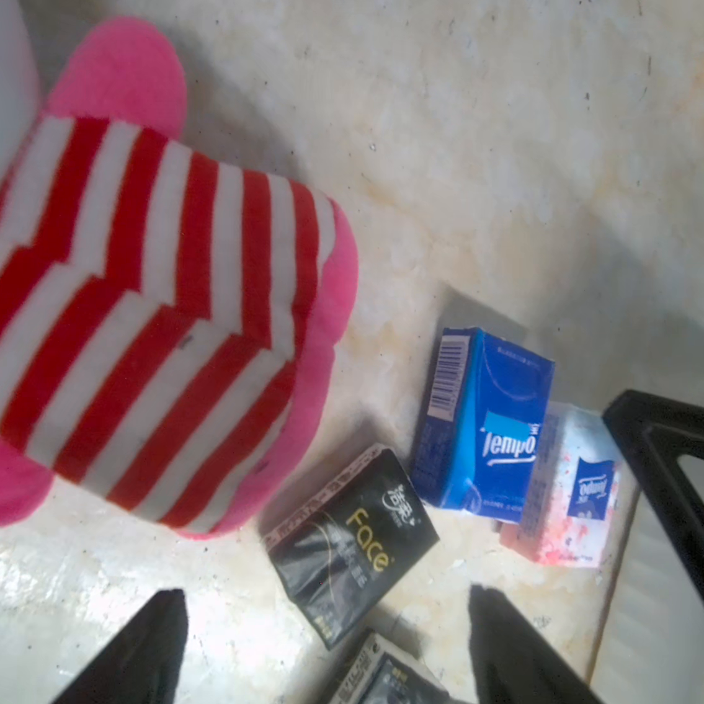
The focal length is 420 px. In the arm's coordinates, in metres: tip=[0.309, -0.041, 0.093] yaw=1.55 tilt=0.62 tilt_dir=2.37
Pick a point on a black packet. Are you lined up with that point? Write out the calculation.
Black packet: at (360, 533)
Where the gripper would land if lowered straight down: (250, 502)
Error right in the picture: about 0.036 m
Error up in the picture: about -0.010 m
Picture right, in the arm's axes = (cos(yaw), sin(yaw)) = (cos(1.55), sin(1.55)) = (0.021, 1.000)
Picture up, in the arm's axes = (-sin(yaw), cos(yaw)) = (-1.000, 0.021)
Move = error right * picture right + error up * picture up = 0.036 * (0.021, 1.000) + (-0.010) * (-1.000, 0.021) = (0.011, 0.036) m
New position = tip + move = (0.309, -0.041) + (0.011, 0.036) = (0.320, -0.005) m
Distance to move = sqrt(0.011^2 + 0.036^2) = 0.038 m
Lined up (within 0.02 m)? 0.038 >= 0.02, so no
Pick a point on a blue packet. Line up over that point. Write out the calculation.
Blue packet: at (492, 381)
Where the gripper would land if lowered straight down: (250, 502)
Error right in the picture: about 0.096 m
Error up in the picture: about 0.044 m
Picture right, in the arm's axes = (cos(yaw), sin(yaw)) = (cos(1.55), sin(1.55)) = (0.021, 1.000)
Picture up, in the arm's axes = (-sin(yaw), cos(yaw)) = (-1.000, 0.021)
Move = error right * picture right + error up * picture up = 0.096 * (0.021, 1.000) + 0.044 * (-1.000, 0.021) = (-0.042, 0.097) m
New position = tip + move = (0.309, -0.041) + (-0.042, 0.097) = (0.267, 0.056) m
Distance to move = sqrt((-0.042)^2 + 0.097^2) = 0.106 m
Already lined up (within 0.02 m)? 0.106 >= 0.02, so no
